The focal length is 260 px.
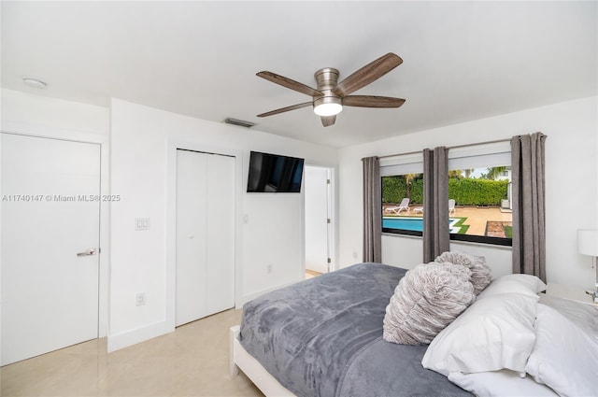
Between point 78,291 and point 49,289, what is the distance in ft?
0.73

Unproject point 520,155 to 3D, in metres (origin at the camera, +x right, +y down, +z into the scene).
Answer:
(2.44, -0.47, 2.87)

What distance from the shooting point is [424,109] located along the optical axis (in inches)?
113

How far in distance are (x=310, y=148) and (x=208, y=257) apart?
2381 mm

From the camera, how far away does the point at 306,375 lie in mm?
1405

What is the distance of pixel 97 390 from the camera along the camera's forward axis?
6.42 feet

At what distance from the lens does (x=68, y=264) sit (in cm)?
256

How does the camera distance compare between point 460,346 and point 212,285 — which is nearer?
point 460,346

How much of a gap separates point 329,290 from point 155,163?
7.31ft

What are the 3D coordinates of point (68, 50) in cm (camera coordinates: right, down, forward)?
(-153, -98, 174)

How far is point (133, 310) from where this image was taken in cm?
263

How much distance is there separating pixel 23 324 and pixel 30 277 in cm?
41

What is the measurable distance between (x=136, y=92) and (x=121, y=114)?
352 mm

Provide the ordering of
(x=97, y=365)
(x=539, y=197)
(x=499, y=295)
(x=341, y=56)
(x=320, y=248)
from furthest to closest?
(x=320, y=248)
(x=539, y=197)
(x=97, y=365)
(x=341, y=56)
(x=499, y=295)

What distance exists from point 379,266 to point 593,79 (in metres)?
2.46

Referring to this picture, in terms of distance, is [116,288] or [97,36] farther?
[116,288]

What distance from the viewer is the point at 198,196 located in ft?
10.4

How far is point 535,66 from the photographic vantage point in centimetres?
197

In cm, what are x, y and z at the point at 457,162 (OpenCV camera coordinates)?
(209, -48, 344)

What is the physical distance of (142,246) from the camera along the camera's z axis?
271 centimetres

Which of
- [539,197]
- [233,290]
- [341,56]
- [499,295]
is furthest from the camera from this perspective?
[233,290]

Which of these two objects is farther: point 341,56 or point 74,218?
point 74,218

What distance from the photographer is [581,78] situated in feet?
7.12
